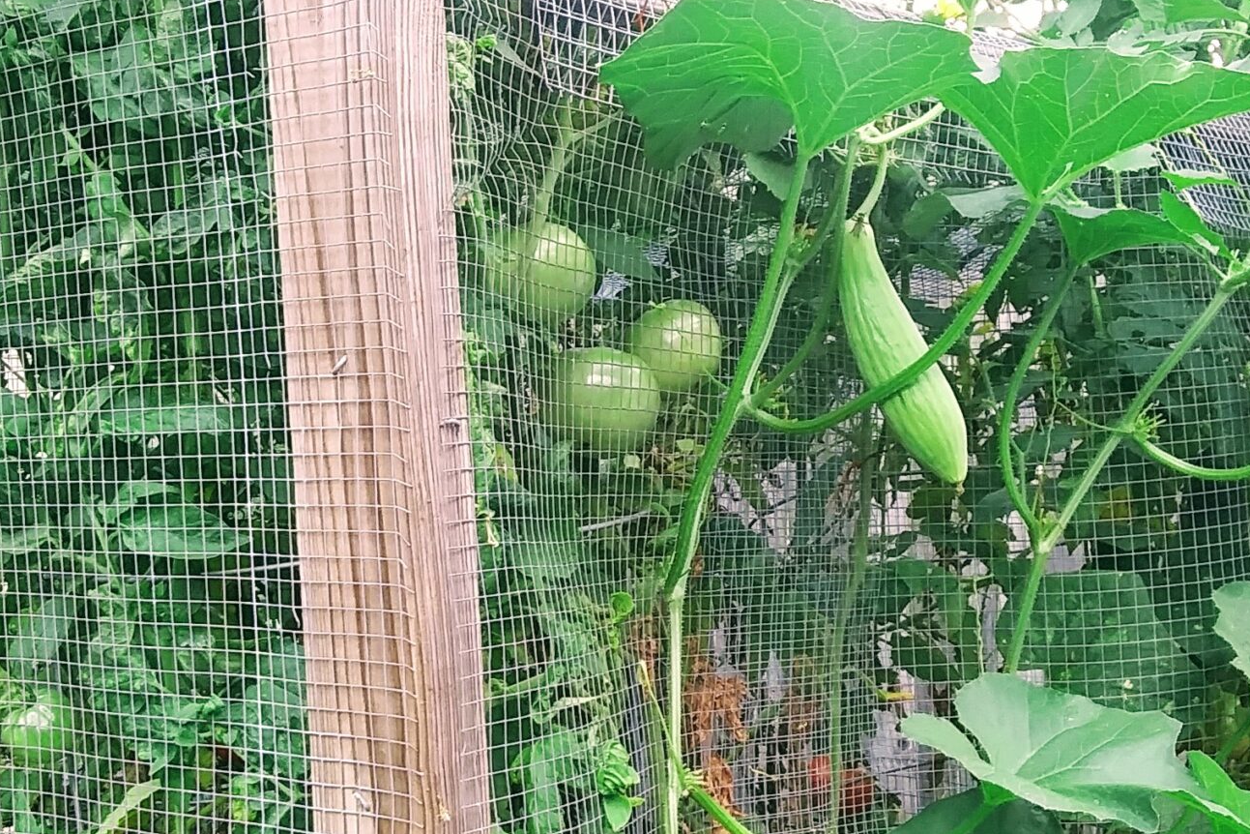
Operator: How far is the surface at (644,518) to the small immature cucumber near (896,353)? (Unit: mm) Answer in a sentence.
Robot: Going straight from the surface at (644,518) to the small immature cucumber near (896,353) covers 177 millimeters.
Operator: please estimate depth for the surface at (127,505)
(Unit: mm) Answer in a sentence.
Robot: The image puts the surface at (127,505) at a depth of 959 millimeters.
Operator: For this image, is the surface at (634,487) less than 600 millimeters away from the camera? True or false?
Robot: False.
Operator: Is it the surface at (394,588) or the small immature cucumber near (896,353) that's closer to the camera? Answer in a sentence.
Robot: Between the surface at (394,588) and the small immature cucumber near (896,353), the lens is nearest to the surface at (394,588).
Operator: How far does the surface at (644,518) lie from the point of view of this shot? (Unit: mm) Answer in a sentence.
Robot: By my estimate, the surface at (644,518) is 1061 millimeters from the camera.
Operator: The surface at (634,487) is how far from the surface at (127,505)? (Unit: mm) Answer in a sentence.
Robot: The 3D distance between the surface at (127,505) and the surface at (634,487) comes to 301 millimeters.
